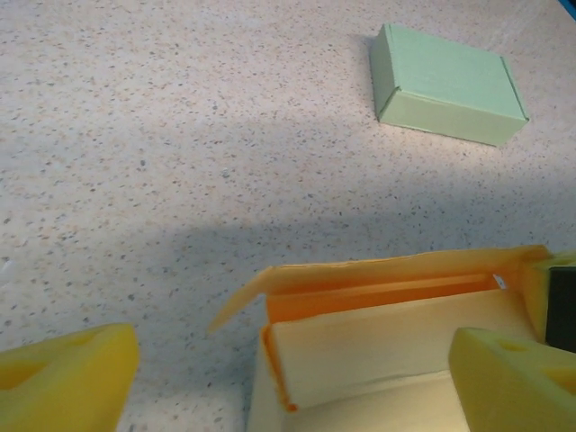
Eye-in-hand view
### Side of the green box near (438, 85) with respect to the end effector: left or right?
Going by the photo, right.

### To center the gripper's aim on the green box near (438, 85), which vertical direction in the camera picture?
That's a move up.

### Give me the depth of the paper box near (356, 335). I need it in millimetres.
145 millimetres.

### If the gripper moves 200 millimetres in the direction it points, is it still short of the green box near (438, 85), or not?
yes

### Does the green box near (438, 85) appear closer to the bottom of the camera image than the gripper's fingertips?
No.

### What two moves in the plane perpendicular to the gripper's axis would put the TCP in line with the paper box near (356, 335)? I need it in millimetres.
It's 27 millimetres to the right and 38 millimetres down.

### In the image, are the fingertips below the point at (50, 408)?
No.

